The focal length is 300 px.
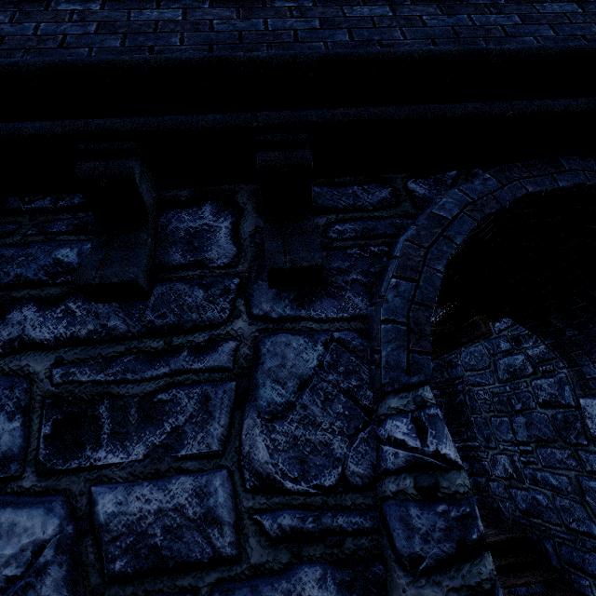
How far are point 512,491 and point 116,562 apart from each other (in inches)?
354

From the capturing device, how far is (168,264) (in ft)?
5.99

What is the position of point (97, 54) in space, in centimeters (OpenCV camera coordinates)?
(-125, -151, 185)

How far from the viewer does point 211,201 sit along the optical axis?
203 cm

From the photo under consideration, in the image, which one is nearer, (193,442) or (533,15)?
(193,442)

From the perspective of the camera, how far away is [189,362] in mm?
1593

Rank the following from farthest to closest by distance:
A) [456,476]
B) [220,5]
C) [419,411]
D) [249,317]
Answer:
[220,5]
[249,317]
[419,411]
[456,476]

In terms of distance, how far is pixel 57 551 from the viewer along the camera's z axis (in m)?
1.26

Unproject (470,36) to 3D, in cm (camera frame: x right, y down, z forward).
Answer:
(120, -182, 207)

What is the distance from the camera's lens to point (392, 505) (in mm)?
1254

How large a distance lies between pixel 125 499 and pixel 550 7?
4231 mm

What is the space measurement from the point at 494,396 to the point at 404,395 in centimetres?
763

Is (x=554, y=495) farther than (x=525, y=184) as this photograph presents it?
Yes

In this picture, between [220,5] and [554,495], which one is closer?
[220,5]

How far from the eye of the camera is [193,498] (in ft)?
4.43

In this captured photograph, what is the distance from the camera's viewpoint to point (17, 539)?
127 cm

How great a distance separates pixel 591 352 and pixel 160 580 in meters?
4.49

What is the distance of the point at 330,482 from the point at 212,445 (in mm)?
583

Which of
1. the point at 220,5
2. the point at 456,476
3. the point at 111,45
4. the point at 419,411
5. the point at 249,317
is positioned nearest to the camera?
the point at 456,476

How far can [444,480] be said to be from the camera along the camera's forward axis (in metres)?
1.23

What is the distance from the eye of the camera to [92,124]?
5.56 feet

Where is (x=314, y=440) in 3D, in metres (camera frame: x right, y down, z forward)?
(0.08, 0.70, 1.46)

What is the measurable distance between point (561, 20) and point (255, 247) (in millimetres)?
2828
